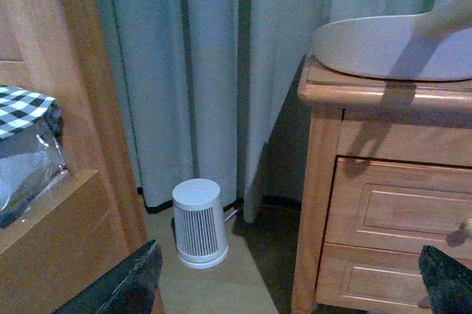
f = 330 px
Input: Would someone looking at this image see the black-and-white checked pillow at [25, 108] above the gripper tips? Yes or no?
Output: yes
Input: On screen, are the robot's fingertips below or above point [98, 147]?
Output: below
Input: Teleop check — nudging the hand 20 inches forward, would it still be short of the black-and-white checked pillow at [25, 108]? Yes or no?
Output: no
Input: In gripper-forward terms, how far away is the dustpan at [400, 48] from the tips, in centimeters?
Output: 29.9
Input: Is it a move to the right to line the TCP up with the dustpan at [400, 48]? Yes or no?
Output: yes
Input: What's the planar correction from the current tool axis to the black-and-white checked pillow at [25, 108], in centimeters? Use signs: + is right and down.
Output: (-25.1, 2.7)
